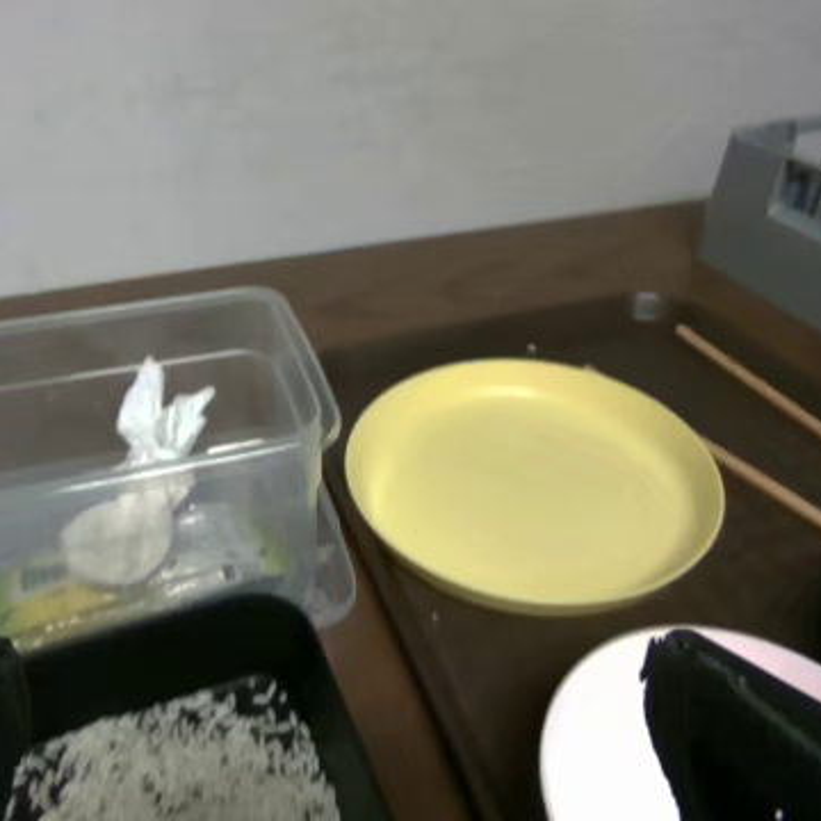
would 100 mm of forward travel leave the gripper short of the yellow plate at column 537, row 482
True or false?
true

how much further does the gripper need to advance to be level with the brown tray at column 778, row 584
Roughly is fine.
Roughly 19 cm ahead of the tips.

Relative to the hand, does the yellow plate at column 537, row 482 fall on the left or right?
Hmm, right.

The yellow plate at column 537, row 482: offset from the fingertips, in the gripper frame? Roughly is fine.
You'd move 11 cm to the right, 13 cm down and 26 cm forward.

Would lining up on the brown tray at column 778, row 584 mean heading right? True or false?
true

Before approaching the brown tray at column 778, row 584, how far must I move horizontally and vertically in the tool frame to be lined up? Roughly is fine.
In gripper coordinates, pointing the fingers straight at the brown tray at column 778, row 584 calls for a shift of 20 cm to the right and 14 cm down.

